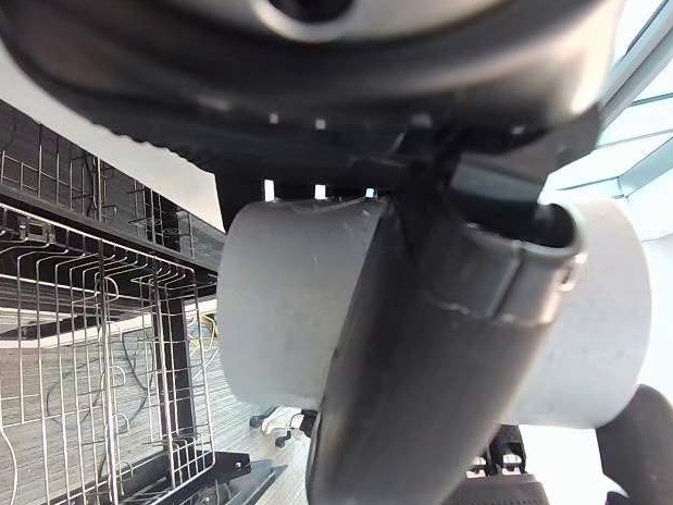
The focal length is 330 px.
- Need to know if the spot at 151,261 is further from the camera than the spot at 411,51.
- Yes.
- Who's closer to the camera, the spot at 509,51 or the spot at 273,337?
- The spot at 509,51.
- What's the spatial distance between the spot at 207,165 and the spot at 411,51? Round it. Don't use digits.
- Five centimetres.
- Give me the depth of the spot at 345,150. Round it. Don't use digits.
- Six centimetres.
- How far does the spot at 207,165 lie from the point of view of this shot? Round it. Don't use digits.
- Eight centimetres.
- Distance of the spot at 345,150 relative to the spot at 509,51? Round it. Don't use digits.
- Three centimetres.
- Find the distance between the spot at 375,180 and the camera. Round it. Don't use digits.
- Seven centimetres.
